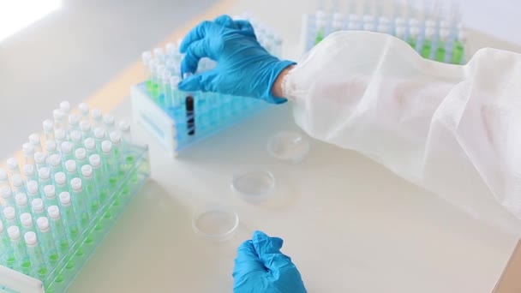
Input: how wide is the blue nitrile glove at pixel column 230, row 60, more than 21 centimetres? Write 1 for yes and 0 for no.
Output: 0
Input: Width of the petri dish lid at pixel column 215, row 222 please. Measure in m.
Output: 0.059 metres
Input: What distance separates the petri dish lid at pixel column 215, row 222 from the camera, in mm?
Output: 1068 millimetres
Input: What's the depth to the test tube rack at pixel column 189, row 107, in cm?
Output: 114.6 centimetres
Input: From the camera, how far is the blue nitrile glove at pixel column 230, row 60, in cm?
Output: 113.7 centimetres
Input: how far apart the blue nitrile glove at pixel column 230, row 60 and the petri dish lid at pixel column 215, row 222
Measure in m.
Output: 0.224 metres
